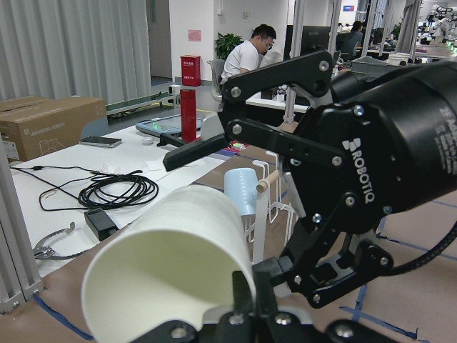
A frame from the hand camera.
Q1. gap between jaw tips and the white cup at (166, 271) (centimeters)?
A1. Looks like 6.1 cm.

